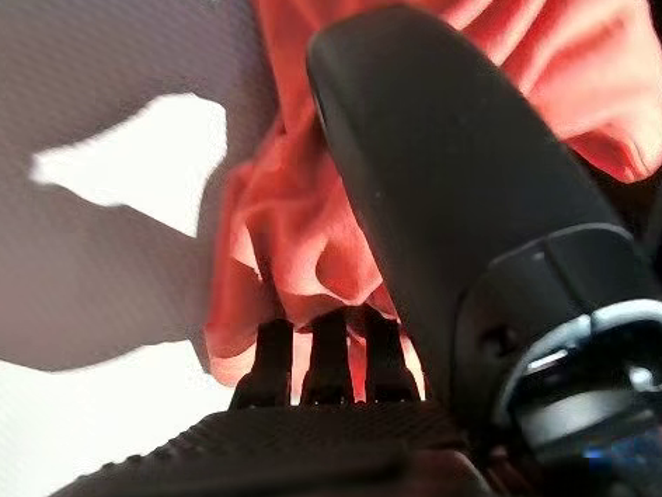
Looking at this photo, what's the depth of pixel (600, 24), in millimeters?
106 millimeters or so.
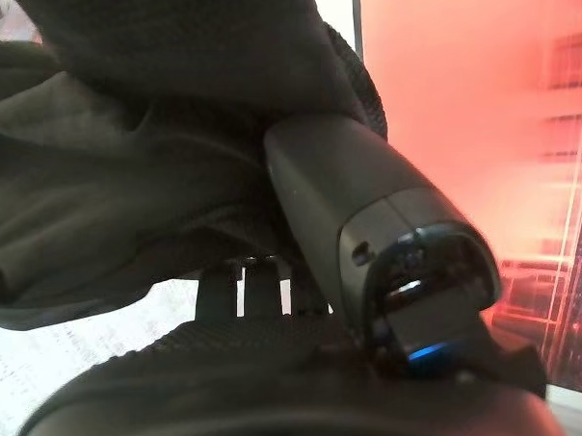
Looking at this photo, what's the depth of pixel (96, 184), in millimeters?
97 millimeters or so.
